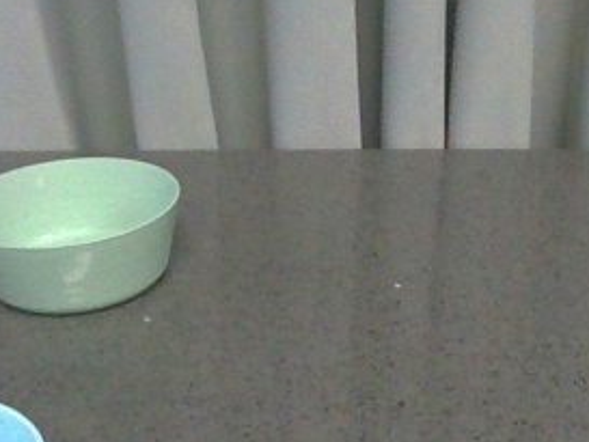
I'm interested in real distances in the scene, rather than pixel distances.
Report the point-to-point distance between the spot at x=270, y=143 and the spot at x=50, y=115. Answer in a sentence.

The spot at x=50, y=115 lies at a distance from the spot at x=270, y=143 of about 16.5 centimeters.

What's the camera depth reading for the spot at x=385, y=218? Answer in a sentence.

Seen from the camera, the spot at x=385, y=218 lies at a depth of 52.4 centimeters.

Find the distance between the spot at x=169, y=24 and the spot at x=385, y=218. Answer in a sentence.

Measured point to point, the spot at x=169, y=24 and the spot at x=385, y=218 are 21.6 centimeters apart.

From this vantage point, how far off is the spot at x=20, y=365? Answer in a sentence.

Looking through the camera, the spot at x=20, y=365 is about 39.3 centimeters away.

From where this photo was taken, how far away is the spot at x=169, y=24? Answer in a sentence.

The spot at x=169, y=24 has a depth from the camera of 61.6 centimeters.

